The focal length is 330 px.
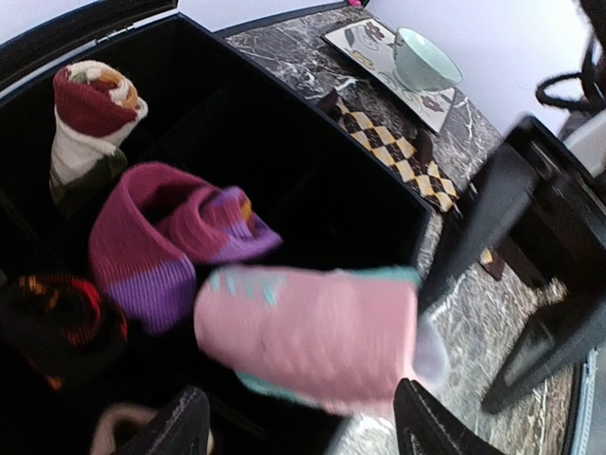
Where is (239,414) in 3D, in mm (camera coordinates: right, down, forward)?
(-25, 84, 130)

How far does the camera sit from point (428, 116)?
0.412 meters

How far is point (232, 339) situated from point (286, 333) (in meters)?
0.025

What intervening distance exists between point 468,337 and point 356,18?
0.547 m

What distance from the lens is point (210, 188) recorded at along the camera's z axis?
147 mm

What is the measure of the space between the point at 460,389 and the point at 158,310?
27.3cm

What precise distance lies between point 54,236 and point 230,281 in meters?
0.088

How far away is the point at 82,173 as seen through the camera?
15.4cm

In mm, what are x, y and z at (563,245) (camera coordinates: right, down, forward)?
(120, 7, 111)

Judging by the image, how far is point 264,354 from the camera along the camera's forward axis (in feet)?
0.383

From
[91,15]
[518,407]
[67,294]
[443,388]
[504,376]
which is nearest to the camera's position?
[67,294]

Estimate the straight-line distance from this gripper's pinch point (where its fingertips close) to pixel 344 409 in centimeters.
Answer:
2.8

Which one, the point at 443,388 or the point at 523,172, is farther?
the point at 443,388

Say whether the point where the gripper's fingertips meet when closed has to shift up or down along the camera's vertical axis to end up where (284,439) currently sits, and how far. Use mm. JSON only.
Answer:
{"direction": "down", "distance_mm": 45}

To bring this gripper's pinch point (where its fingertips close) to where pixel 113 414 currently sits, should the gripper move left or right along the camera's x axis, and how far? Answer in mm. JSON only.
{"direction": "left", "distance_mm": 62}

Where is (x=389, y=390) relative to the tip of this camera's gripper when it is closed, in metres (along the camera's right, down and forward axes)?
(0.030, 0.001, 0.006)

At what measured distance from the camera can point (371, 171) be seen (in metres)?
0.212

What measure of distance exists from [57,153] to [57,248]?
59 mm

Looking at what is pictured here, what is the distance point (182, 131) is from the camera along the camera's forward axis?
0.616ft

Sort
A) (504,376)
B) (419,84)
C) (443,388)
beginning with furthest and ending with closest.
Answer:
(419,84) → (443,388) → (504,376)

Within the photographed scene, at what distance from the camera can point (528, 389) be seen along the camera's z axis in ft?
0.311

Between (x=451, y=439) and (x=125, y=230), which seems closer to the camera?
(x=451, y=439)

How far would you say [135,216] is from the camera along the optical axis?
117 millimetres

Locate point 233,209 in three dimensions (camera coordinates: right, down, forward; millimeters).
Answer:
(-27, -8, 139)

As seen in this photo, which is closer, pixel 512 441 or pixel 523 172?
pixel 523 172

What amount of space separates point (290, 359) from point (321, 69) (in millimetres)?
356

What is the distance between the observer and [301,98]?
20.4 cm
